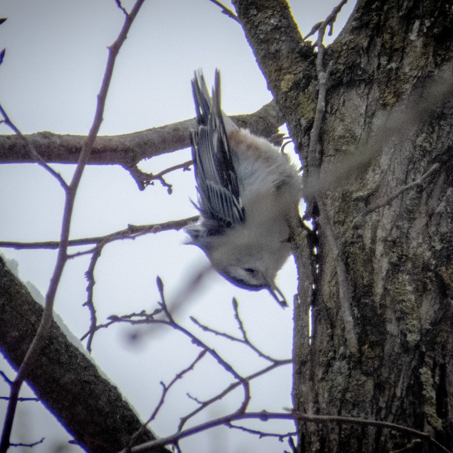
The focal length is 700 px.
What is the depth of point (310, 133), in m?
0.272
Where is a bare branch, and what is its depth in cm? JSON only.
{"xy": [102, 144], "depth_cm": 35.4}
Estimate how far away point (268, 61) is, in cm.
29.4
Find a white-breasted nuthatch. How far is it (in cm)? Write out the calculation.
Position in the image: (240, 197)
Endpoints: (200, 71), (280, 305)
Apparent span = √((280 - 200)² + (305 - 71)²) = 247 px
True span ≈ 15.5 cm
Distance = focal length × true span / apparent span = 700 × 15.5 / 247 = 43.9 cm
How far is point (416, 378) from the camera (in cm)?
24.6
